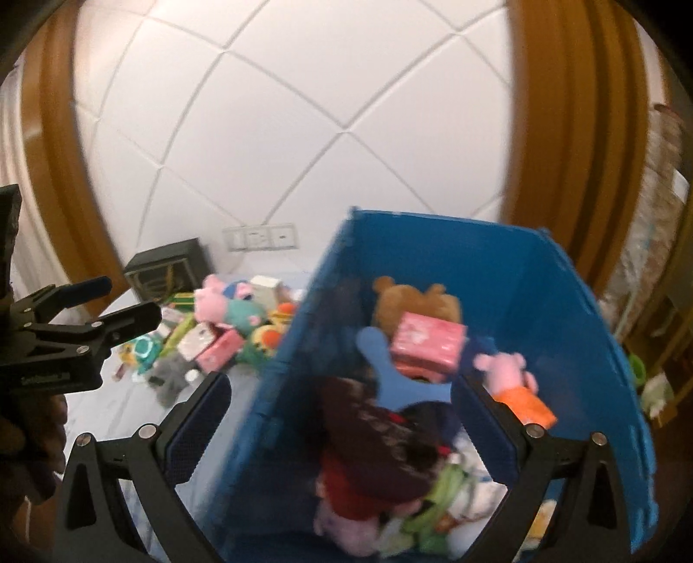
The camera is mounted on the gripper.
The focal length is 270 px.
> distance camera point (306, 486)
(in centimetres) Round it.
25
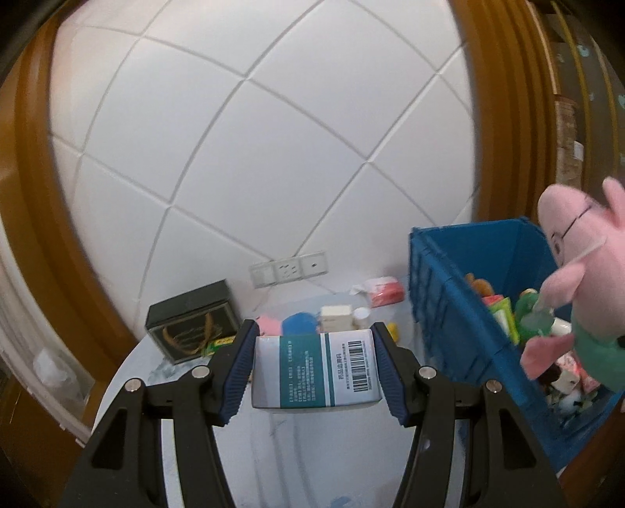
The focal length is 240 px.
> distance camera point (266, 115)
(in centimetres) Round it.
55
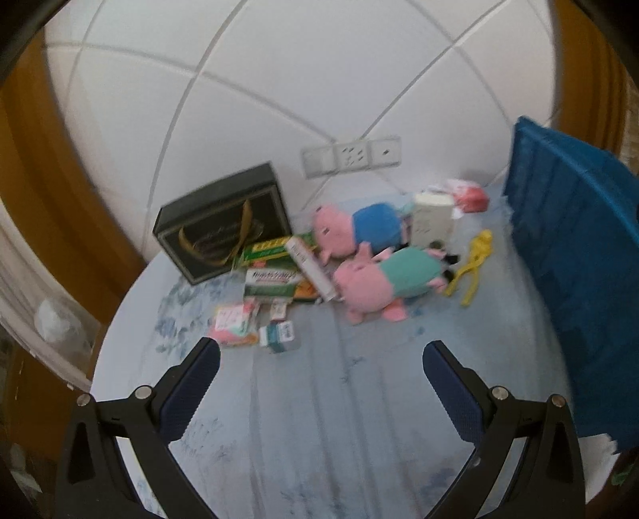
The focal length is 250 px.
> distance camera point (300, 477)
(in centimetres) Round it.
26
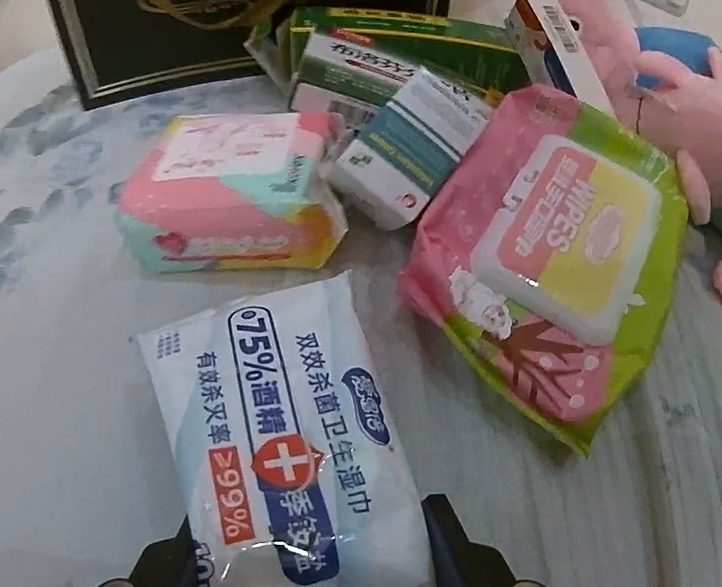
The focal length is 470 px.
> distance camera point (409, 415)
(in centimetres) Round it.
17
